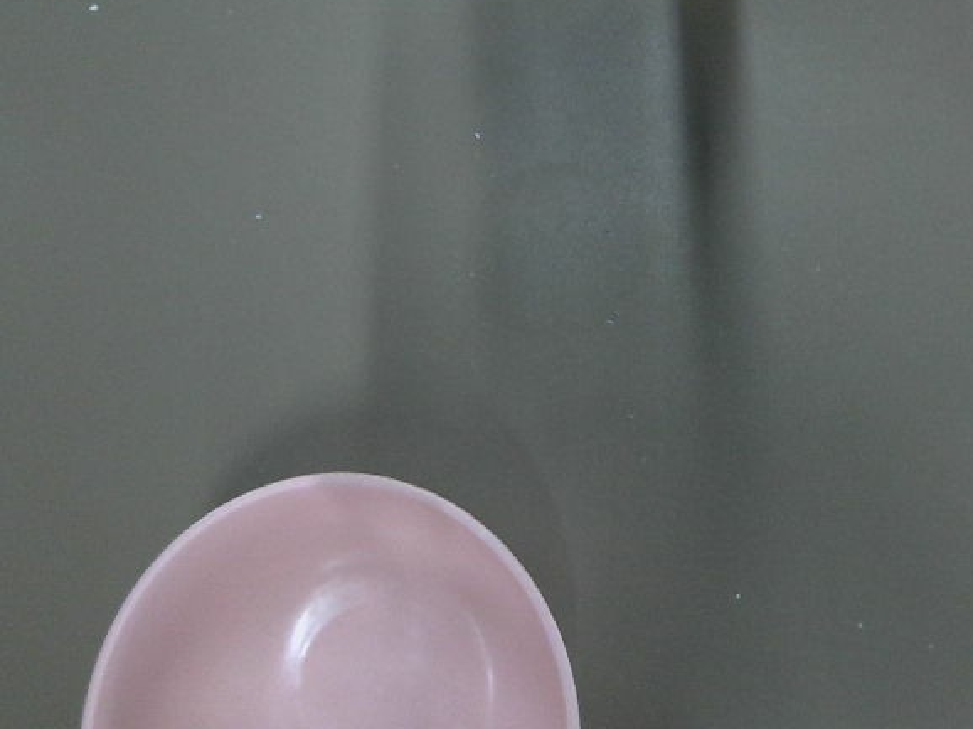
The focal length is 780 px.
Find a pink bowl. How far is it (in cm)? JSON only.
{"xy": [334, 601], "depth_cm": 26.5}
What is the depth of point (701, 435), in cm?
27.2
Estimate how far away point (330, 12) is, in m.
0.326
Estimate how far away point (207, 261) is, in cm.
30.4
